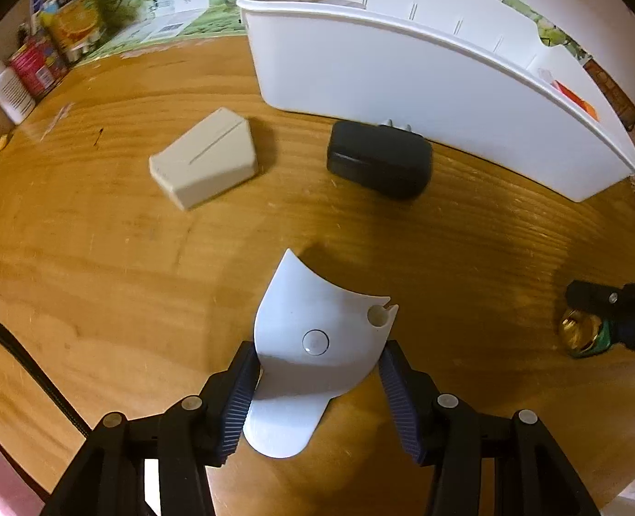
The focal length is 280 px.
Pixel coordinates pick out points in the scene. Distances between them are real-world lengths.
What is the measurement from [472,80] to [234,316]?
177 millimetres

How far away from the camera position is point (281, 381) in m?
0.103

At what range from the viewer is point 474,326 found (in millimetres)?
138

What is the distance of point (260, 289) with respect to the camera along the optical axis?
0.137 meters

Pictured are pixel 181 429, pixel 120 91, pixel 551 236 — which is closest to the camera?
pixel 181 429

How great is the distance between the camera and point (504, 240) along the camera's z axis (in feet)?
0.515

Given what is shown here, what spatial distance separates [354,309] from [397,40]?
129mm

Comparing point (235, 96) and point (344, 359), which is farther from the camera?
point (235, 96)

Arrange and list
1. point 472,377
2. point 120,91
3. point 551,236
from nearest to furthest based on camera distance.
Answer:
point 472,377, point 551,236, point 120,91

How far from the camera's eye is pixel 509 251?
15.5 cm

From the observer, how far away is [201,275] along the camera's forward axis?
137 mm

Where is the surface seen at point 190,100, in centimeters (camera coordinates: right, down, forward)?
(-9.8, -12.5, 18.0)

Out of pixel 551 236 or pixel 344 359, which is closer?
pixel 344 359

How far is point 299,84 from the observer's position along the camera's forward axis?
0.147m

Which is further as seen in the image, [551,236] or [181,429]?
[551,236]

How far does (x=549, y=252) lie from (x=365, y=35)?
188 mm

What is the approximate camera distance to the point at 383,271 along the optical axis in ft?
0.473

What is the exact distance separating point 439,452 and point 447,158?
17.7cm

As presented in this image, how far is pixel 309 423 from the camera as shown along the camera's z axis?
0.109 metres

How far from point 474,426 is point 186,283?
0.456ft

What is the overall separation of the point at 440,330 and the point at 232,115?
16.5cm

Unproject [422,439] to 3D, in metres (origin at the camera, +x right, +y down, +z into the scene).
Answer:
(0.029, 0.050, 0.062)

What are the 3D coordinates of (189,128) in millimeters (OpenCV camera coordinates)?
(-89, -92, 170)
